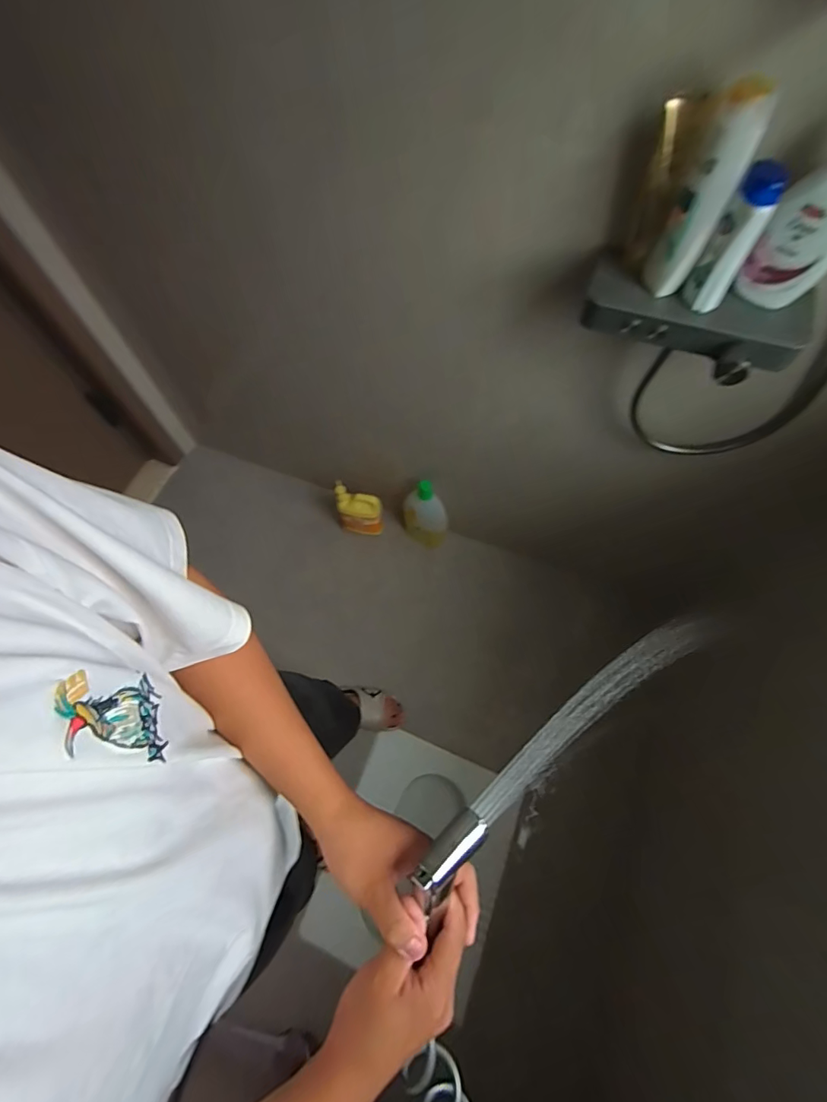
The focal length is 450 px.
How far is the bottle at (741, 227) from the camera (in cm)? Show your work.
Edge pixels: (778, 162), (691, 311)
True size ≈ 21.6 cm
Apparent size = √((778 − 691)² + (311 − 162)²) = 173 px
Distance from the camera = focal length × true size / apparent size = 450 × 21.6 / 173 = 56.2 cm
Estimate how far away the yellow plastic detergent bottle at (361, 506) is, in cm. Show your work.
Edge pixels: (336, 482), (378, 534)
True size ≈ 23.8 cm
Apparent size = √((378 − 336)² + (534 − 482)²) = 67 px
Distance from the camera = focal length × true size / apparent size = 450 × 23.8 / 67 = 159.9 cm
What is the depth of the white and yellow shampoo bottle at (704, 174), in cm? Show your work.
Edge pixels: (757, 76), (658, 298)
True size ≈ 29.4 cm
Apparent size = √((757 − 658)² + (298 − 76)²) = 243 px
Distance from the camera = focal length × true size / apparent size = 450 × 29.4 / 243 = 54.4 cm
